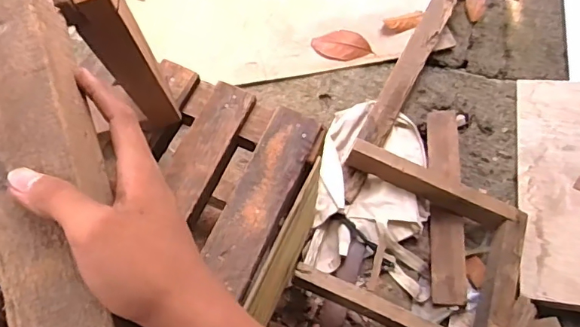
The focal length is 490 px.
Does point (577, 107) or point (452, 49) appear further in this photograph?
point (452, 49)

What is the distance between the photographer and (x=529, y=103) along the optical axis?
3.471 ft

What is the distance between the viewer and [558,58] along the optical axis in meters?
1.119

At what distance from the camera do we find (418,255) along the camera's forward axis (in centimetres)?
96.5

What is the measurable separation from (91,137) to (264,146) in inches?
12.49

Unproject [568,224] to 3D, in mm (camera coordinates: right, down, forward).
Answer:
(528, 116, 924)

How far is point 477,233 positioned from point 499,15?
57.5 cm

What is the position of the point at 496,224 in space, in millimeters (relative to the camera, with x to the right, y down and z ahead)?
(392, 117, 927)

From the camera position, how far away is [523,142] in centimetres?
102.1

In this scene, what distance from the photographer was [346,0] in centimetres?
120.0

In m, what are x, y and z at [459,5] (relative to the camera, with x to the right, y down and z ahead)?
(0.414, -0.384, 1.187)

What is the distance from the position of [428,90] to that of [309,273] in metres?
0.534

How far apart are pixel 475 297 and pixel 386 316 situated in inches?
9.57

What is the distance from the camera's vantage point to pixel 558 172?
0.970 metres

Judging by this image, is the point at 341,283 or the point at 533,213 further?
the point at 533,213

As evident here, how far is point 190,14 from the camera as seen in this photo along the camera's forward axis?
1.186m

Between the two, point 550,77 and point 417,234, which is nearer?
point 417,234

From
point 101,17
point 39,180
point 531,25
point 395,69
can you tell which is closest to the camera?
point 39,180

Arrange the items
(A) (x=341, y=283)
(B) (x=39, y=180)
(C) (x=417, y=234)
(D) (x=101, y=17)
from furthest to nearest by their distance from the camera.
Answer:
(C) (x=417, y=234) > (A) (x=341, y=283) > (D) (x=101, y=17) > (B) (x=39, y=180)

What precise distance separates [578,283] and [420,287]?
0.280 metres

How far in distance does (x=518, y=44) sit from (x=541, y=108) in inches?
8.45

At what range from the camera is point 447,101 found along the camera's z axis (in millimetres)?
1081

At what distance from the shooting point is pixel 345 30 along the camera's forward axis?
3.780 feet
